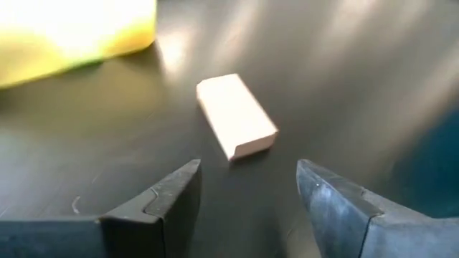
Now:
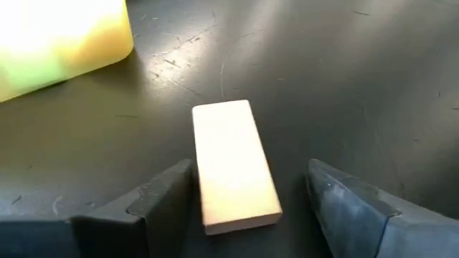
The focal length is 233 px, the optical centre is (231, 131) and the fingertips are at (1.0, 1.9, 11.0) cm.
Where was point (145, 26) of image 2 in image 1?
[161, 21]
